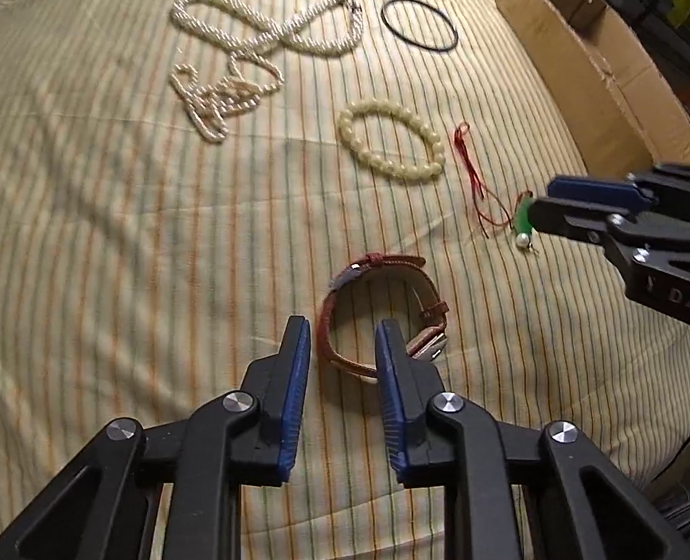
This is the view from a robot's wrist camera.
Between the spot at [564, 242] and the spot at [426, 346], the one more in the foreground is the spot at [426, 346].
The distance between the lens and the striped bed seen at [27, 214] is 0.15 m.
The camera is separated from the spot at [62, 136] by 0.16 m.
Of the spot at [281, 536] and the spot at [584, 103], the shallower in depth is the spot at [281, 536].
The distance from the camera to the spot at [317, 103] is 0.21 m.
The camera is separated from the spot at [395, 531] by 0.16 m.
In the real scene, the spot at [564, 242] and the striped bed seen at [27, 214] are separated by 0.33 m, point to point.
